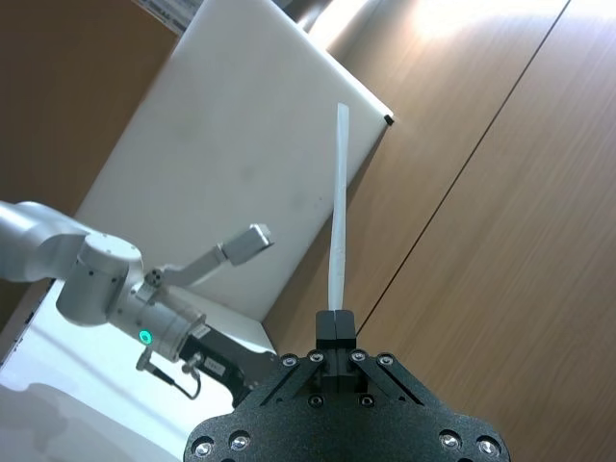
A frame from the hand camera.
The photo places the spot at (149, 62) at a depth of 72.4 centimeters.
Measured from the camera, the farther of the spot at (497, 58) and the spot at (354, 24) is the spot at (354, 24).
Taking the spot at (551, 215) as the reference, the spot at (396, 320) is farther away by 14.8 centimeters.
Looking through the camera, the spot at (19, 178) is about 69.9 centimeters away.
In camera coordinates, the spot at (172, 214) has a depth of 84.4 centimeters.
